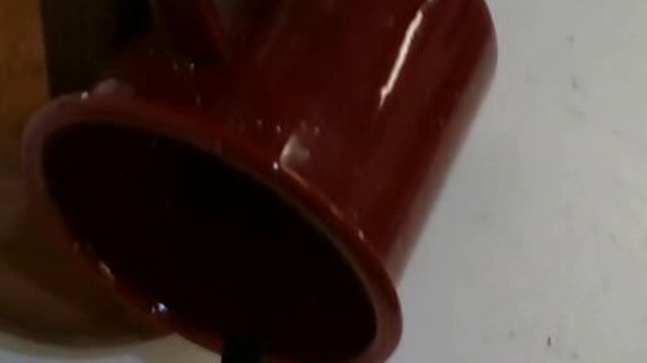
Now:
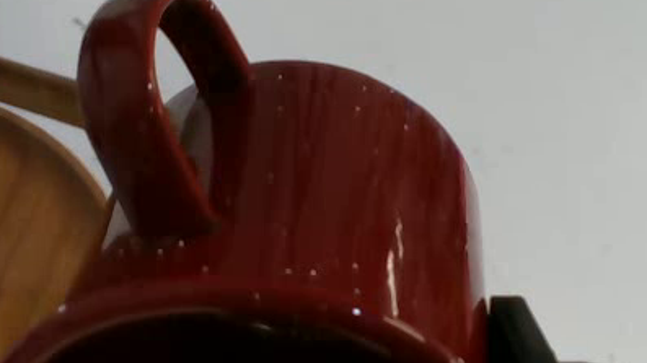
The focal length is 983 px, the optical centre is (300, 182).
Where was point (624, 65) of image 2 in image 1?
out of view
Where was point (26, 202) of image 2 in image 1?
hidden
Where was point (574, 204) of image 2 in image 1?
out of view
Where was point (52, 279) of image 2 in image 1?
hidden
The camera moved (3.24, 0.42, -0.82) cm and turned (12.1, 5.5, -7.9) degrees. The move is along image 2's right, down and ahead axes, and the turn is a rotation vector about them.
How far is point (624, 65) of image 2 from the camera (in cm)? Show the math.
In image 1: out of view, so can't triangulate
Depth by eye ~ 54.4 cm
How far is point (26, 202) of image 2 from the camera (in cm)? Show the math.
In image 1: hidden, so can't triangulate
Depth by eye ~ 35.4 cm
